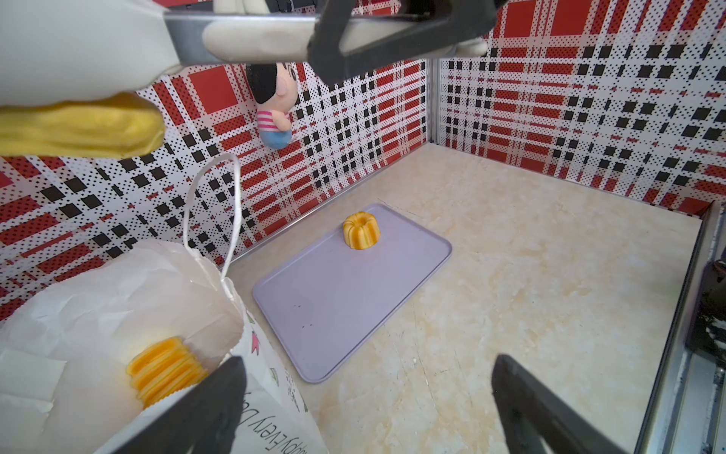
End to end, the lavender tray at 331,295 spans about 38.0 centimeters.
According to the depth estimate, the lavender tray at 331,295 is 51.3 centimeters from the camera.
